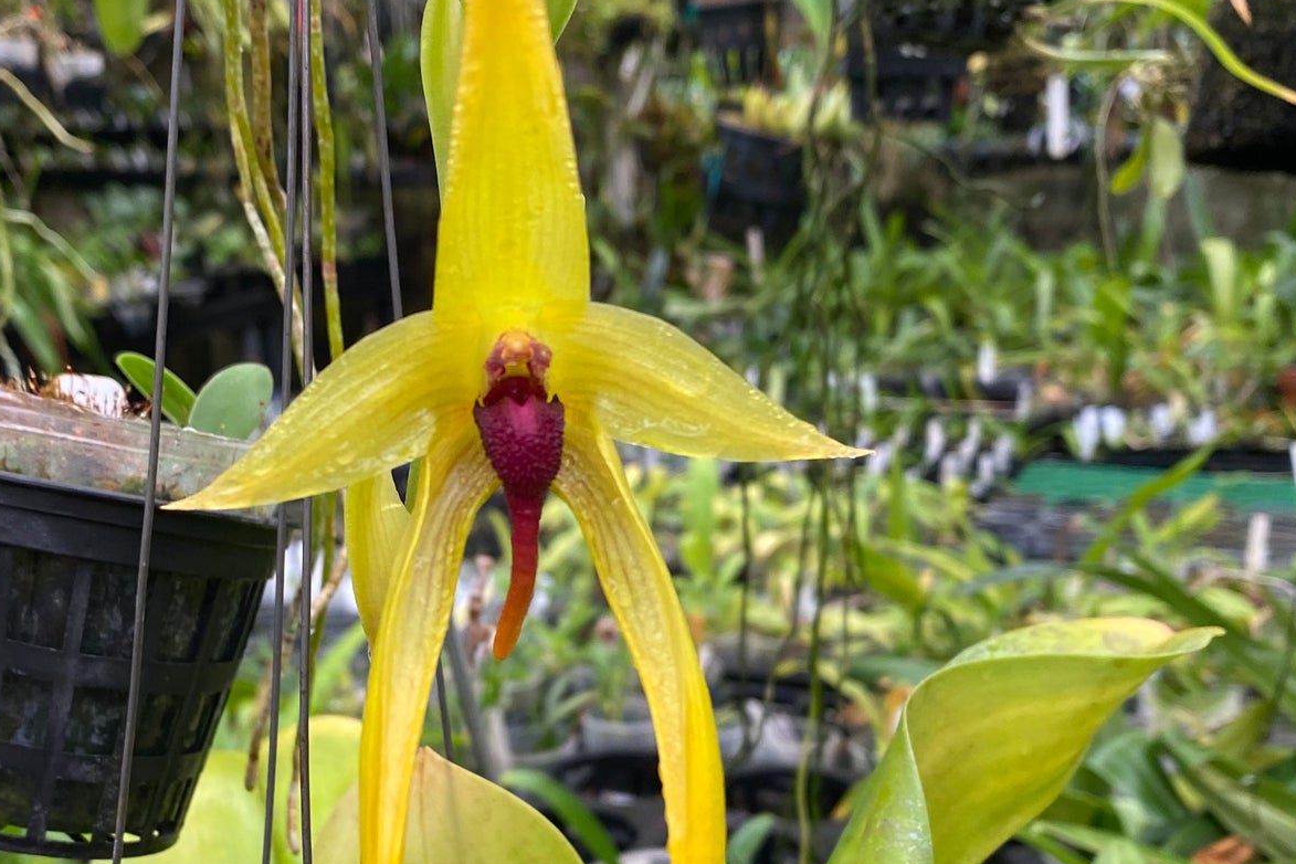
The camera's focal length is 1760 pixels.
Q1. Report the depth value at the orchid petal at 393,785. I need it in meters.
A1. about 0.222m

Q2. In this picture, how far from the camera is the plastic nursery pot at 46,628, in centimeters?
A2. about 33.2cm

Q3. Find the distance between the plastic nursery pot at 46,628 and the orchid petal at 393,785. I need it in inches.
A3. about 5.3in

